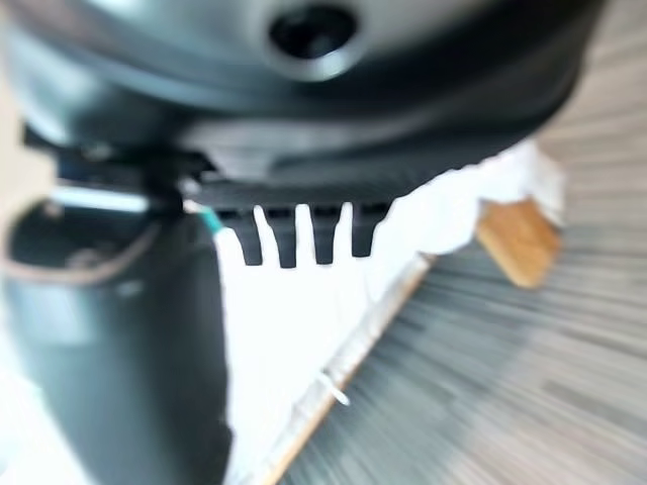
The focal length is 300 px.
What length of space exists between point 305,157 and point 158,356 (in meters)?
0.06

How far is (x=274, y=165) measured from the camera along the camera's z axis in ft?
0.21

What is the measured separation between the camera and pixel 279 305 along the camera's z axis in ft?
1.72

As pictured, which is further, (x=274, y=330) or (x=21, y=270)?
(x=274, y=330)

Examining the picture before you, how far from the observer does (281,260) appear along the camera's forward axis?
136mm

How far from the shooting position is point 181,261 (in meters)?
0.08

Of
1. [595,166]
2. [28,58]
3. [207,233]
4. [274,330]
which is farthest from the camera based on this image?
[595,166]

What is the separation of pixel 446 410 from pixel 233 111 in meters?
0.99

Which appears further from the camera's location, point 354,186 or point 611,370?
point 611,370

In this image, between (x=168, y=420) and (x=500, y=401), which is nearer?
(x=168, y=420)

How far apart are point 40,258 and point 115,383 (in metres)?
0.04

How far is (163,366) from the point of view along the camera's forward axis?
84 millimetres

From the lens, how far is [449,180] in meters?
0.53

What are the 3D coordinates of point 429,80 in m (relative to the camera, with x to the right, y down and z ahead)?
(0.017, -0.028, 0.049)

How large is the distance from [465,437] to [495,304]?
0.39 meters

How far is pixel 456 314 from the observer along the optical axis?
40.17 inches

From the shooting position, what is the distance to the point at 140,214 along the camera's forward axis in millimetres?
64

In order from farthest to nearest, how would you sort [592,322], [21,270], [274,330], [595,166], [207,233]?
[595,166]
[592,322]
[274,330]
[207,233]
[21,270]

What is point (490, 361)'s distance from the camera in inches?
33.05

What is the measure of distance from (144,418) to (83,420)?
0.102 feet

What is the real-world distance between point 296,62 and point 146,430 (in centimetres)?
14.0

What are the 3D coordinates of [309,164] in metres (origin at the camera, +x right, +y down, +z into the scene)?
(-0.003, -0.019, 0.066)

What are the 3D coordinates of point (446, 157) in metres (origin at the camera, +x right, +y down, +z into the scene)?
(0.026, -0.020, 0.065)
